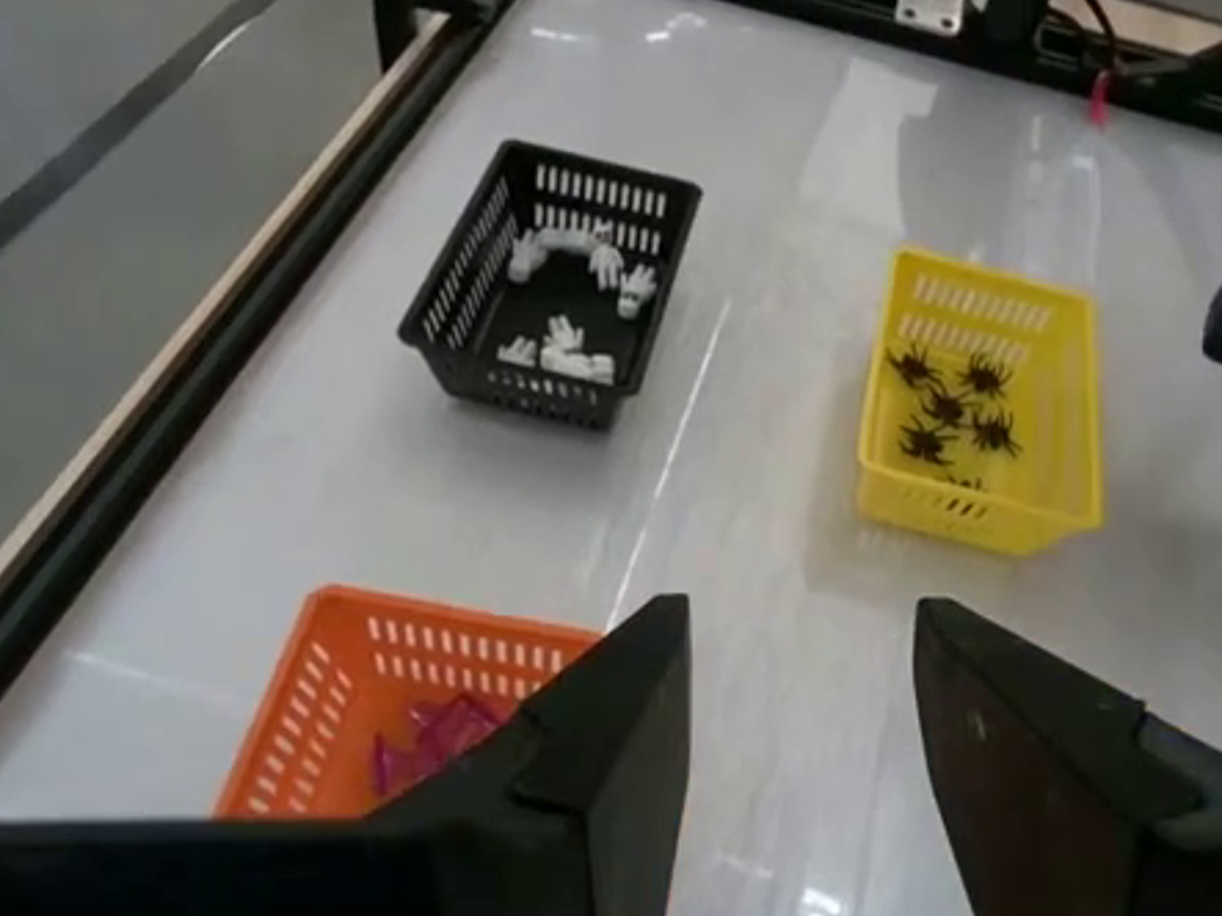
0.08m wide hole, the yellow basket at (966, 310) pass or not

No.

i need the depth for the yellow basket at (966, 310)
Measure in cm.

49.5cm.

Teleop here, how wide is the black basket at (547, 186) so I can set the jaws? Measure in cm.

11.9cm.

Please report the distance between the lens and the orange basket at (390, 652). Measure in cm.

35.1cm.

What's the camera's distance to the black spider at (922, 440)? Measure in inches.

18.7in.

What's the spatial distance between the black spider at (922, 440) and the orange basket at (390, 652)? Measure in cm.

28.1cm.

